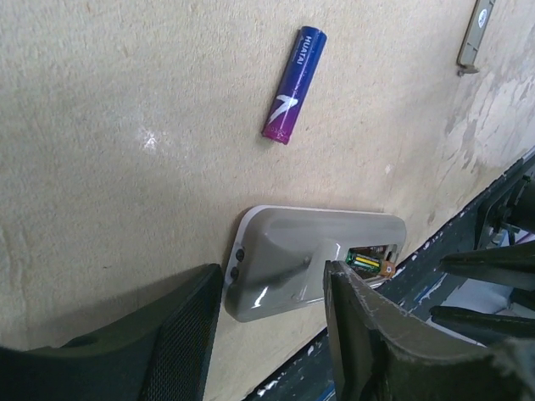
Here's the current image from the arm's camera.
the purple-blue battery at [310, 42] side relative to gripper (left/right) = Right
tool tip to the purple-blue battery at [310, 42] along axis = 5.1 cm
